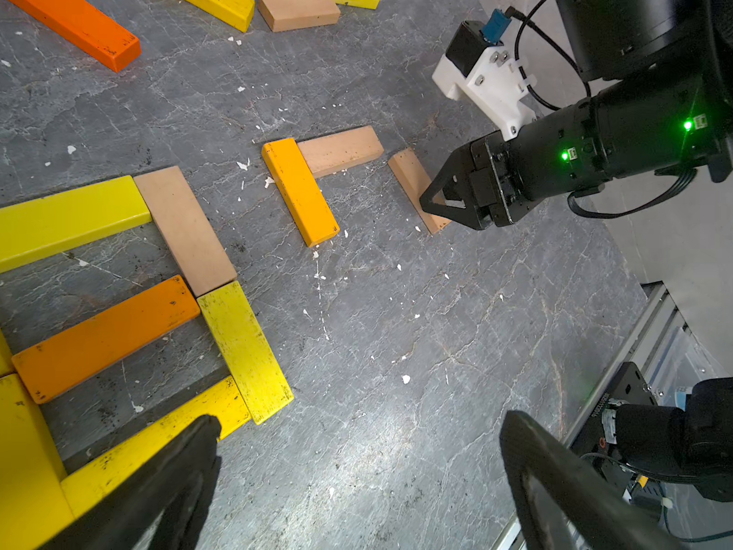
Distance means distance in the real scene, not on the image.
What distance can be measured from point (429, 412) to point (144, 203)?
10.56 inches

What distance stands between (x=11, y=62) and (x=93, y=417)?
0.232 m

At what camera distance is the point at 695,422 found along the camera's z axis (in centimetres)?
28.5

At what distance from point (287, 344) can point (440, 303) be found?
6.18 inches

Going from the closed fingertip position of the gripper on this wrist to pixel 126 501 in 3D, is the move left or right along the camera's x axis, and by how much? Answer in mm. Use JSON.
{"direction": "left", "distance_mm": 47}

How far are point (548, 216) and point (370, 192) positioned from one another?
287 millimetres

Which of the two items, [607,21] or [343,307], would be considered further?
[343,307]

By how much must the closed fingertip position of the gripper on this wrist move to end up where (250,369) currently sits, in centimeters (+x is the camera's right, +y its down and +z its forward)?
(-7.7, 1.2, 11.0)

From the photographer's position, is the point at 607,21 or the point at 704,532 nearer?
the point at 607,21

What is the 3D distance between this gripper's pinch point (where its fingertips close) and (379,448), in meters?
0.171

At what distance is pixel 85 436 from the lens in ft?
0.573

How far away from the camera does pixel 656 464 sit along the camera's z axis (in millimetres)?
313

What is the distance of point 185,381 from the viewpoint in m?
0.202

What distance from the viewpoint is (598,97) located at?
0.189m

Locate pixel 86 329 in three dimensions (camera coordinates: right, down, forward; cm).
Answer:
(-16.1, 2.9, 17.5)

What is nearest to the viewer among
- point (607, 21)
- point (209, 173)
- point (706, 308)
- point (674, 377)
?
point (607, 21)

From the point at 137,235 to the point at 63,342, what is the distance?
2.90 inches

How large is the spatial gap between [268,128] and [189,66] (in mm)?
79

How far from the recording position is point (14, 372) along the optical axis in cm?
16.1

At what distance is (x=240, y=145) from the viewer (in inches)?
10.25

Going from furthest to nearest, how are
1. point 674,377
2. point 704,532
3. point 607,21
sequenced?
point 674,377
point 704,532
point 607,21

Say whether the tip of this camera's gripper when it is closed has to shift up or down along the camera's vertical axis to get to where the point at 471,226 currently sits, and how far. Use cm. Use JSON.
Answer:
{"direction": "up", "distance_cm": 8.6}

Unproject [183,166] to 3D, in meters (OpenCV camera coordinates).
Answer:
(-0.143, -0.080, 0.235)

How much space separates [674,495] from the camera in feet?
1.276

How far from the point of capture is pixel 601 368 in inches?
15.80

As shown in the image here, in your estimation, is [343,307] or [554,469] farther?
[343,307]

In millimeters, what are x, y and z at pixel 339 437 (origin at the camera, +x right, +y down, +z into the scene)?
(-21, 114, 236)
